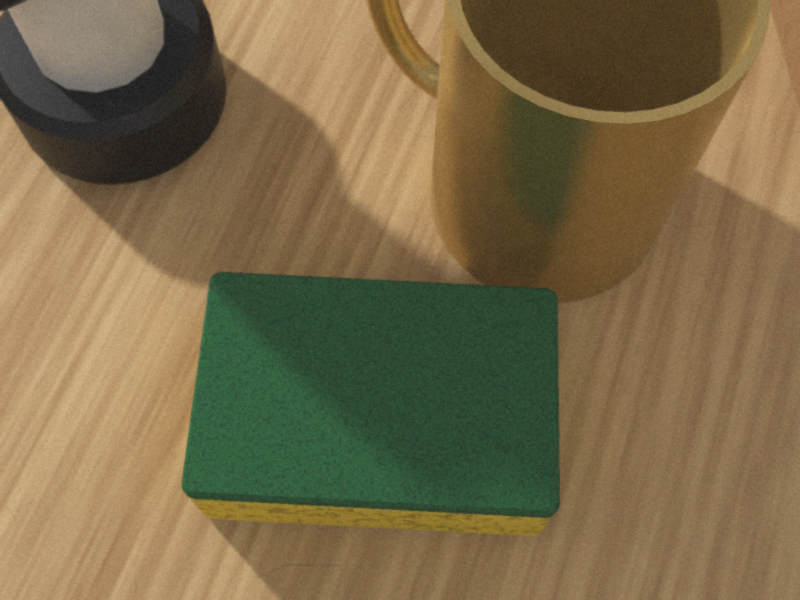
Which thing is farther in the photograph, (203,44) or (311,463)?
(203,44)

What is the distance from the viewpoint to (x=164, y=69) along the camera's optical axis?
12.17 inches

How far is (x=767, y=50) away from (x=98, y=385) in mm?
258

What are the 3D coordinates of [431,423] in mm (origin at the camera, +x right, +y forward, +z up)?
(8, 266, -33)

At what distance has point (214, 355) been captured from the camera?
0.273 metres

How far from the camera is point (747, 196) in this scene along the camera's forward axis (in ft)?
1.093

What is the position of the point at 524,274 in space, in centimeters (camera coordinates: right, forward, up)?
(3.8, 30.1, 0.8)

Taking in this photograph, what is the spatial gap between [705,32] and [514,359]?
103 millimetres

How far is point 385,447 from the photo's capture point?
26.3 cm

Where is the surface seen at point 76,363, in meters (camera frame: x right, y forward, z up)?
(-0.100, 0.308, -0.020)

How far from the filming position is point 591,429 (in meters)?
0.301

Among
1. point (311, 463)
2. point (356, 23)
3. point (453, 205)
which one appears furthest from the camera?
point (356, 23)

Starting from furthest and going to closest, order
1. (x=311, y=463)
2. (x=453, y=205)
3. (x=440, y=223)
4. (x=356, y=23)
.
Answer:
(x=356, y=23) → (x=440, y=223) → (x=453, y=205) → (x=311, y=463)

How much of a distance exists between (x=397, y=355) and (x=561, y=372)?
0.204 ft

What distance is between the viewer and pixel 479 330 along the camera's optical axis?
10.88 inches

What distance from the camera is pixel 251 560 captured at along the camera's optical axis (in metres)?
0.285

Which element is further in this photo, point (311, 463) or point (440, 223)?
point (440, 223)

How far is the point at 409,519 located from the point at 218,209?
12.4cm

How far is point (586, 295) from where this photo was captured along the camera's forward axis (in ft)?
1.034

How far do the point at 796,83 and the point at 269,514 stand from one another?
23.3 centimetres

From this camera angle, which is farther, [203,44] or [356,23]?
[356,23]

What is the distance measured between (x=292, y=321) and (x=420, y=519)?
0.065 m

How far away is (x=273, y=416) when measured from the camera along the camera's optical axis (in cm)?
26.6
